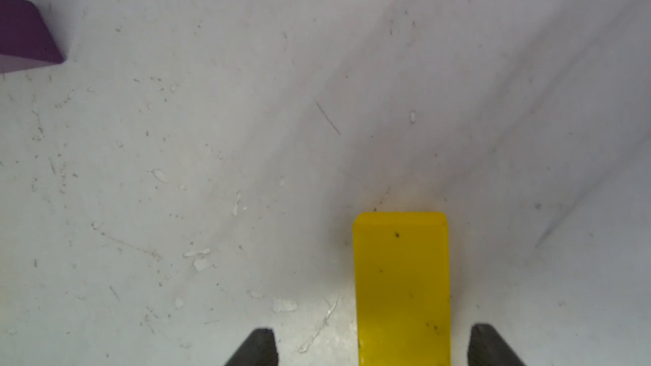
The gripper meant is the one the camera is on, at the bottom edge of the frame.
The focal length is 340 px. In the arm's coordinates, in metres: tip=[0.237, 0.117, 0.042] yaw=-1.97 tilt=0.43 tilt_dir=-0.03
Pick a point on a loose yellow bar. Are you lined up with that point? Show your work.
Loose yellow bar: pixel (403, 327)
Where the gripper would land: (379, 315)
Error right in the picture ≈ 0.007 m
Error up in the picture ≈ -0.004 m
Picture right, in the arm's axes = (cos(yaw), sin(yaw)) = (cos(-1.97), sin(-1.97)) = (-0.389, -0.921)
Picture up, in the arm's axes = (-sin(yaw), cos(yaw)) = (0.921, -0.389)
Move = error right · picture right + error up · picture up = 0.007 · (-0.389, -0.921) + (-0.004) · (0.921, -0.389) = (-0.006, -0.005) m
Goal = tip + move = (0.237, 0.117) + (-0.006, -0.005) = (0.231, 0.112) m
Distance to move = √((-0.006)² + (-0.005)²) = 0.008 m
Lined up (within 0.02 m)? 0.008 < 0.02, so yes
